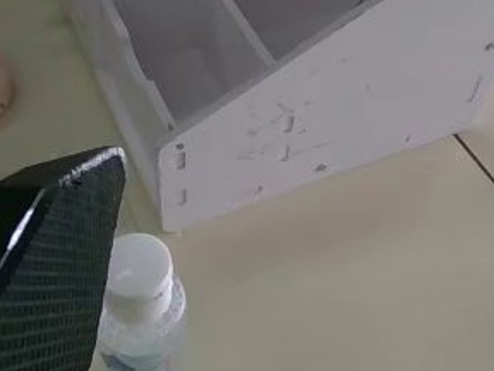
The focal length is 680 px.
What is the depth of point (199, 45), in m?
0.389
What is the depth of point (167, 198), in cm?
30.8
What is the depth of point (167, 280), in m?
0.204
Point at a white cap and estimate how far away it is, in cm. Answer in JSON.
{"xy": [141, 267], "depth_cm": 20.5}
